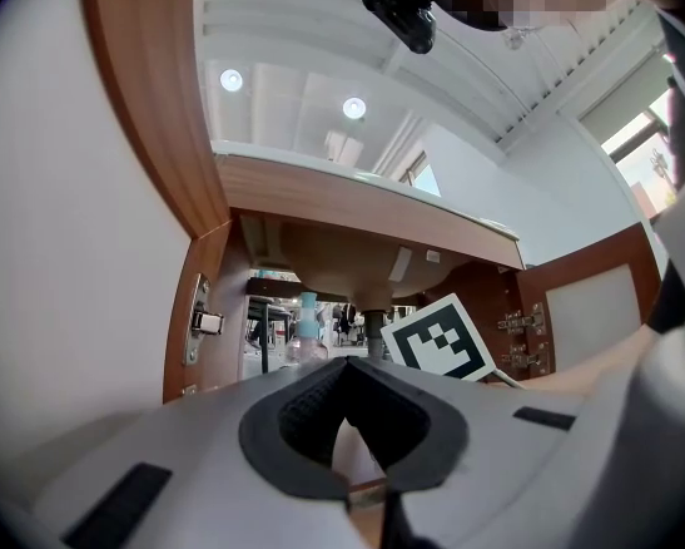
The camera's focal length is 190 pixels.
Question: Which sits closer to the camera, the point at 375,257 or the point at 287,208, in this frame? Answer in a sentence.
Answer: Depth-wise, of the point at 375,257 and the point at 287,208, the nearer is the point at 287,208.

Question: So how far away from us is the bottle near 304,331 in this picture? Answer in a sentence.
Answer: From where the picture was taken, the bottle near 304,331 is about 209 millimeters away.

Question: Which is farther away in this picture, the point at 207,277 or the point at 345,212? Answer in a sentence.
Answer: Of the point at 207,277 and the point at 345,212, the more distant from the viewpoint is the point at 345,212.

